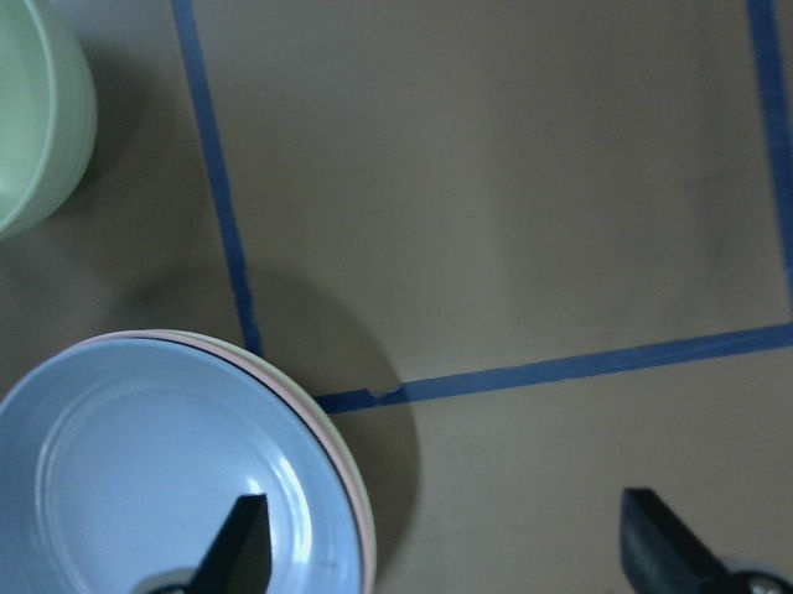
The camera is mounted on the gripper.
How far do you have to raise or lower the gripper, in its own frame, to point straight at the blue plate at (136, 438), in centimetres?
2.7 centimetres down.
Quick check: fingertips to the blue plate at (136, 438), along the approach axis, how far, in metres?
0.135 metres.
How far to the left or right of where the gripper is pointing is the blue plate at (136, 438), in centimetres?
14.8 centimetres to the left.
